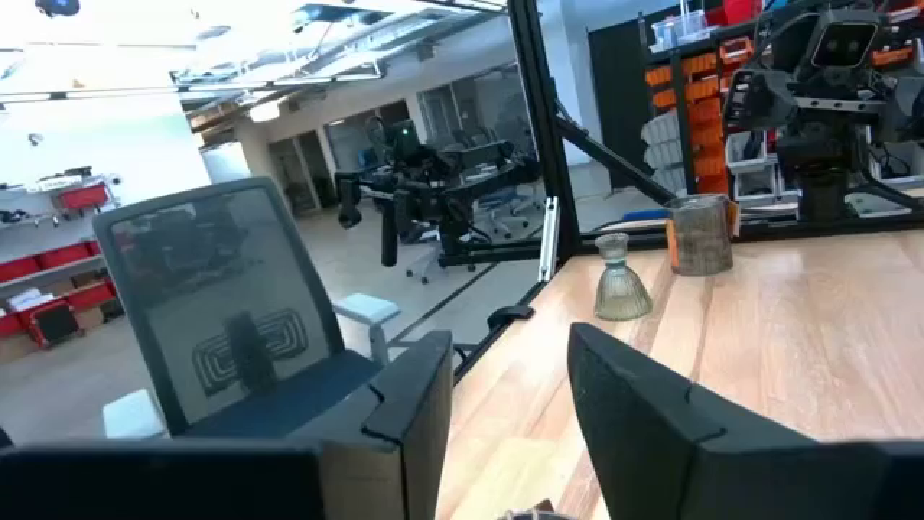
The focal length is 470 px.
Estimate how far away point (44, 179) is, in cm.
390.7
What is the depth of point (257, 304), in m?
1.311
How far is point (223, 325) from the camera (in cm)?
123.4
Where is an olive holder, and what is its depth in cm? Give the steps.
Pixel: (621, 282)
Edge pixels: (623, 233), (623, 319)
Apparent span = 319 - 233 = 86 px
Actual span ≈ 10.1 cm
Depth = focal length · actual span / apparent span = 470 · 10.1 / 86 = 55.2 cm
